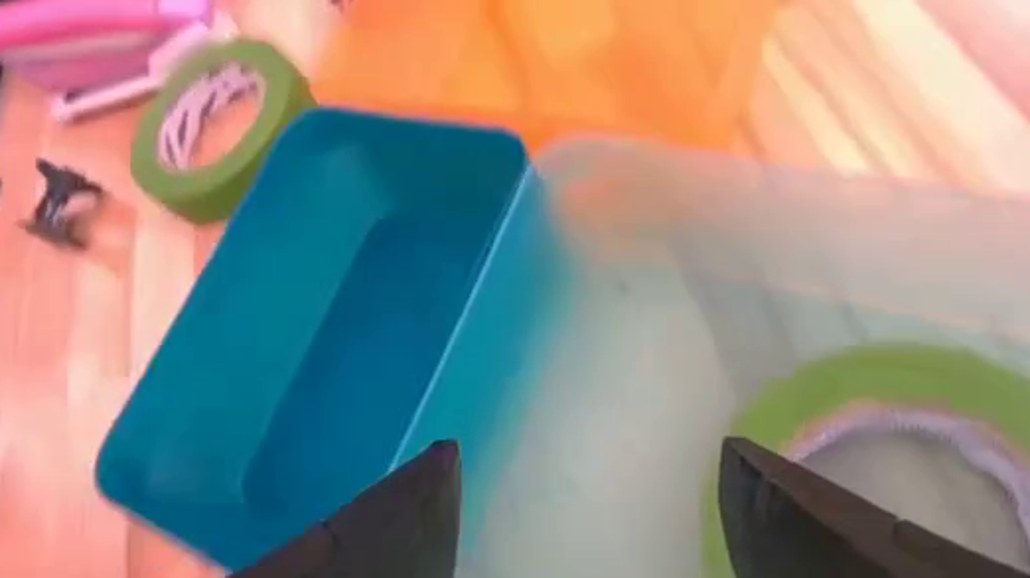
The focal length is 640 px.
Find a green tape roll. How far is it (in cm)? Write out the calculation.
Location: (239, 68)
Edge pixels: (160, 199), (273, 48)
Size in the image = sqrt((273 - 160)**2 + (199 - 48)**2) = 189 px
Real size ~ 11.4 cm
Depth = focal length * real size / size in the image = 640 * 11.4 / 189 = 38.6 cm
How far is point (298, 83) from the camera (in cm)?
37.7
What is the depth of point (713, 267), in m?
0.27
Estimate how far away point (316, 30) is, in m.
0.42
